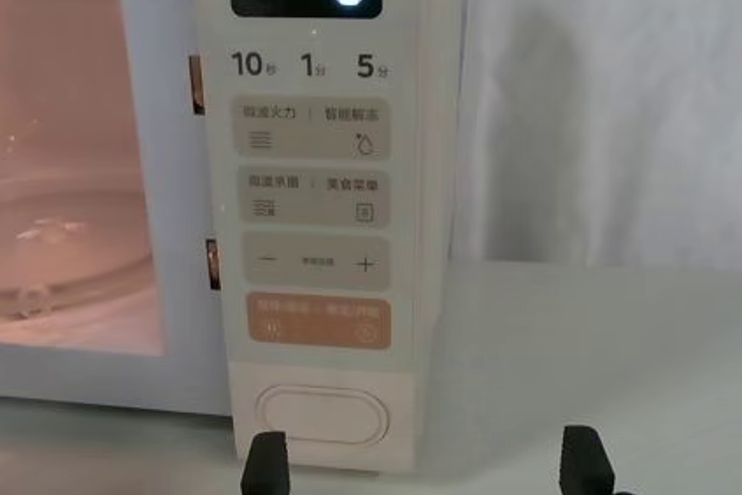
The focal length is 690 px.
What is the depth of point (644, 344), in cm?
43.4
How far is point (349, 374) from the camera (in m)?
0.287
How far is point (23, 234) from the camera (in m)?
0.467
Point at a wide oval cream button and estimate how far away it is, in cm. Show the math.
Pixel: (313, 413)
Edges: (256, 408), (389, 420)
Span in the image = √((389 − 256)² + (420 − 408)²) = 134 px
True span ≈ 5.8 cm
Depth = focal length × true span / span in the image = 690 × 5.8 / 134 = 29.9 cm
